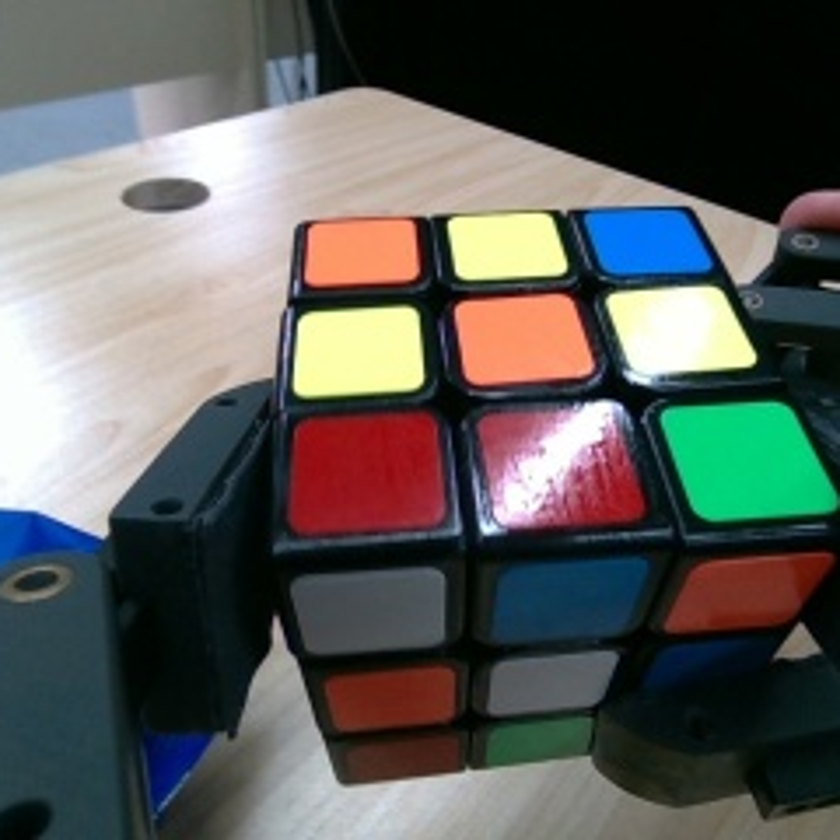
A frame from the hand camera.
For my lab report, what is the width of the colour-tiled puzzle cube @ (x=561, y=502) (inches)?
Approximately 1.9 in.
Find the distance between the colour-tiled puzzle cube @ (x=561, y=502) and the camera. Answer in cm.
Roughly 6.7 cm from the viewpoint.
